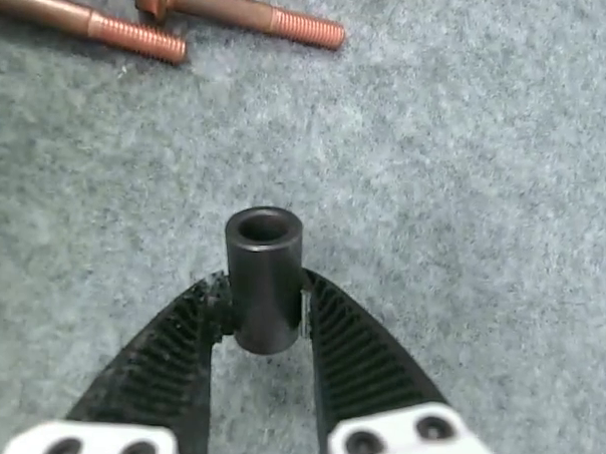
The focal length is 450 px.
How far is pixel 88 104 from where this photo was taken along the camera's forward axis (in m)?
0.14

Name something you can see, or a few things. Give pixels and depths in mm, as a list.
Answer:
- black sleeve [264, 274]: 113 mm

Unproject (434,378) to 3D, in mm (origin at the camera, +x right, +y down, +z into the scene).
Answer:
(50, 58, 176)

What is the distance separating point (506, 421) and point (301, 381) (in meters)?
0.09

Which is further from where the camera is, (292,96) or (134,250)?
(292,96)

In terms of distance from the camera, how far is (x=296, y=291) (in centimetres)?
12.3

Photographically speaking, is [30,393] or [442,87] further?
[442,87]

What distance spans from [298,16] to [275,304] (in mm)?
107

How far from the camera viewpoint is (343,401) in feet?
0.28

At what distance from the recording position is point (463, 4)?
198 mm

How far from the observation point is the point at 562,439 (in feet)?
0.63

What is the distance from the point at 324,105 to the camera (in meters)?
0.17

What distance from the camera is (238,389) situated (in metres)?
0.15

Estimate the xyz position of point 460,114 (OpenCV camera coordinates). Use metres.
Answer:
(0.066, -0.047, 0.192)

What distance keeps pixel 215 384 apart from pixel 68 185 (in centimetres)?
7.8

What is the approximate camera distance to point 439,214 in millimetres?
184

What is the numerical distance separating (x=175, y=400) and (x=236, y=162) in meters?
0.09

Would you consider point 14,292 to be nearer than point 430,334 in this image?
Yes
